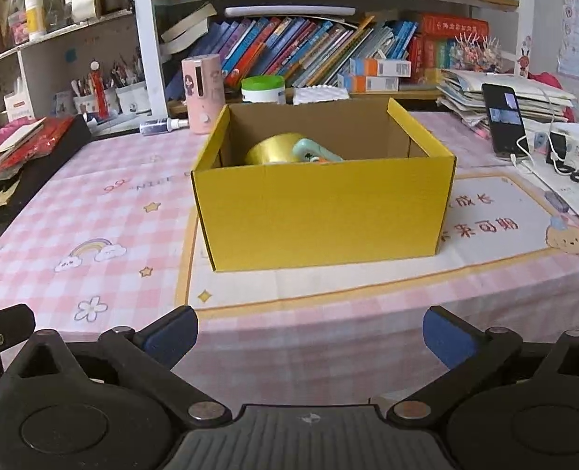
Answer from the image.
How far from the camera would you say pixel (53,68) is? Reply in plain English.
Estimated at 0.813 m.
Range to pixel (284,176)? Reply in plain English.
About 0.296 m from the camera.
Estimate the camera's range to pixel (535,94). Reply in plain English.
0.561 m or so.
How far away does pixel (144,112) sit from the point where this was shot? Reply in plain English.
The depth is 0.896 m.
Give me the range from the camera to pixel (389,179). Reply in plain English.
Estimated at 0.301 m.
How far away from the viewer does pixel (260,286) sit? Reply in plain English.
0.343 m.
